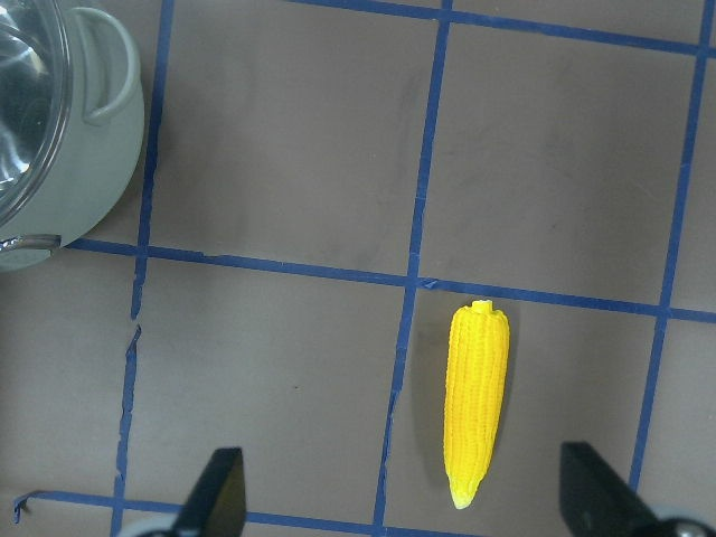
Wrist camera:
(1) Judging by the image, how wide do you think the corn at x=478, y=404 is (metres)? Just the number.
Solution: 0.048
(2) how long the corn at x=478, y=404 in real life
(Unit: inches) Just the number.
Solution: 7.3
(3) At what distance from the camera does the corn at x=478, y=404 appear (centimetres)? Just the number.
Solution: 43.7
